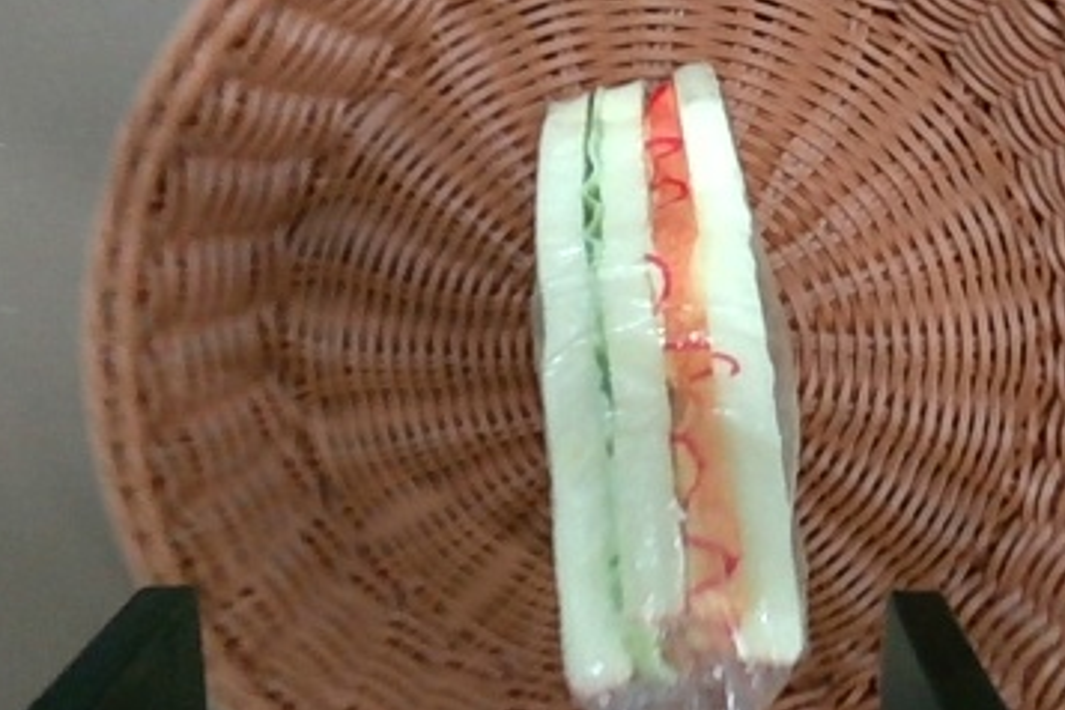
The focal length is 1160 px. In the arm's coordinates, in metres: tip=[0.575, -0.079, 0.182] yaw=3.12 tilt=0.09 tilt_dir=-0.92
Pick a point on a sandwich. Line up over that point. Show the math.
Sandwich: pixel (666, 404)
Where the gripper would land: (594, 462)
Error right in the image ≈ 0.014 m
Error up in the image ≈ 0.011 m
Image right, in the arm's axes = (cos(yaw), sin(yaw)) = (cos(3.12), sin(3.12)) = (-1.000, 0.022)
Image up, in the arm's axes = (-sin(yaw), cos(yaw)) = (-0.022, -1.000)
Move = error right × image right + error up × image up = 0.014 × (-1.000, 0.022) + 0.011 × (-0.022, -1.000) = (-0.014, -0.011) m
Target = tip + move = (0.575, -0.079) + (-0.014, -0.011) = (0.561, -0.090) m
Distance to move = √((-0.014)² + (-0.011)²) = 0.018 m
Already lined up (within 0.02 m)? 0.018 < 0.02, so yes
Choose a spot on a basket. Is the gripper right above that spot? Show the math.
Basket: pixel (1018, 165)
Where the gripper would land: (594, 462)
Error right in the image ≈ 0.109 m
Error up in the image ≈ 0.054 m
Image right, in the arm's axes = (cos(yaw), sin(yaw)) = (cos(3.12), sin(3.12)) = (-1.000, 0.022)
Image up, in the arm's axes = (-sin(yaw), cos(yaw)) = (-0.022, -1.000)
Move = error right × image right + error up × image up = 0.109 × (-1.000, 0.022) + 0.054 × (-0.022, -1.000) = (-0.110, -0.052) m
Target = tip + move = (0.575, -0.079) + (-0.110, -0.052) = (0.465, -0.131) m
Distance to move = √((-0.110)² + (-0.052)²) = 0.122 m
Lined up (within 0.02 m)? 0.122 ≥ 0.02, so no
